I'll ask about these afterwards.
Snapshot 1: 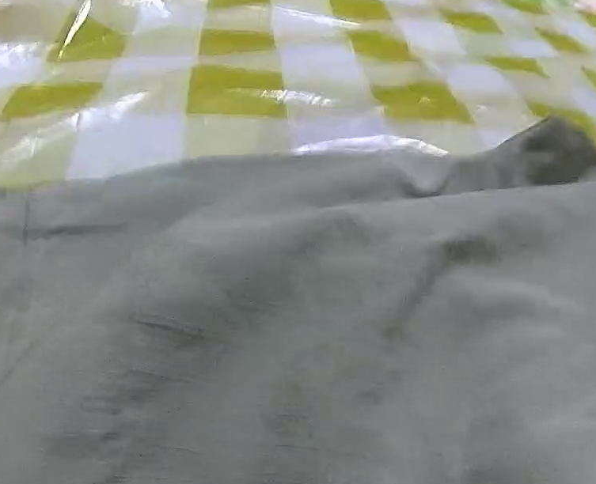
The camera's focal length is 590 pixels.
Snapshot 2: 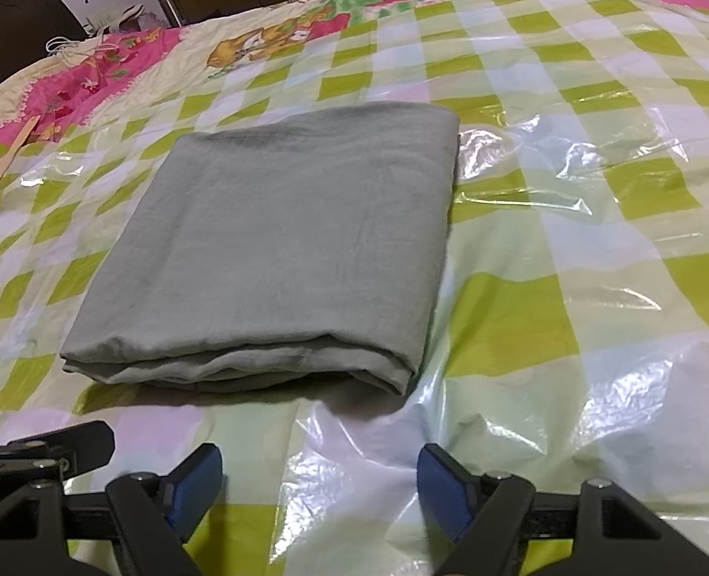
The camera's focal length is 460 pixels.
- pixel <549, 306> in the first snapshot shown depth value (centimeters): 21.3
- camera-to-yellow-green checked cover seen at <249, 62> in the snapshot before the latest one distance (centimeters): 38.7
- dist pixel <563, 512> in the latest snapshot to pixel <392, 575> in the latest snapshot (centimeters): 7.4
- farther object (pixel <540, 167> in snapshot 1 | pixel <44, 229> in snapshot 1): pixel <540, 167> in snapshot 1
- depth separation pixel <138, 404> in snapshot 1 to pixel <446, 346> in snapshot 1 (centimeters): 3.7
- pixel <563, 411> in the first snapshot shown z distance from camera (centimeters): 17.6
